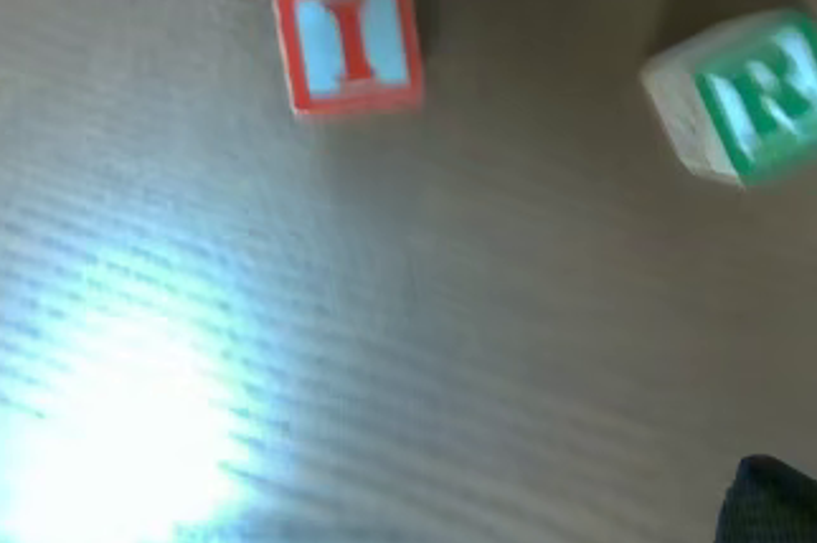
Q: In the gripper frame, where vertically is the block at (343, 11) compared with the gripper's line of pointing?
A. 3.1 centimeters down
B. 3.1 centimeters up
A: B.
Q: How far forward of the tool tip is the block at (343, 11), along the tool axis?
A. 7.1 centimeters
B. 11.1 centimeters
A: B.
